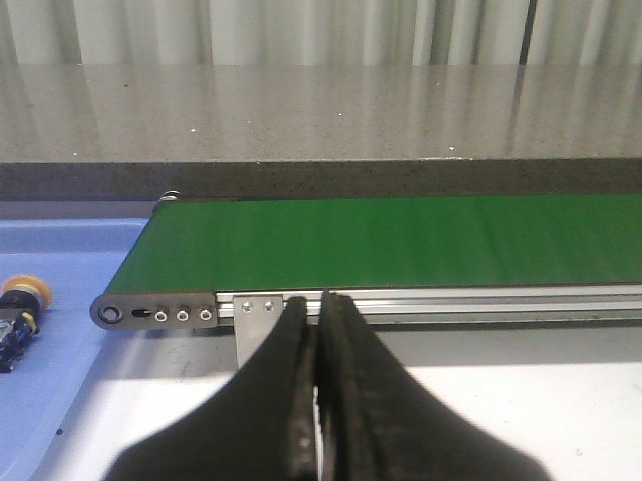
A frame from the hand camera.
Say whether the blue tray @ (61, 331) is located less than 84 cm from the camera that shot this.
Yes
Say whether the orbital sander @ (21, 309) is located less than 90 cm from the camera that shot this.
Yes
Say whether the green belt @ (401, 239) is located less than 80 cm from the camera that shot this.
Yes
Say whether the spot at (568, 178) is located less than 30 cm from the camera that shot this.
No
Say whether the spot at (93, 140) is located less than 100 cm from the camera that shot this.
Yes
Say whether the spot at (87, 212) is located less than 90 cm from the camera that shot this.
Yes
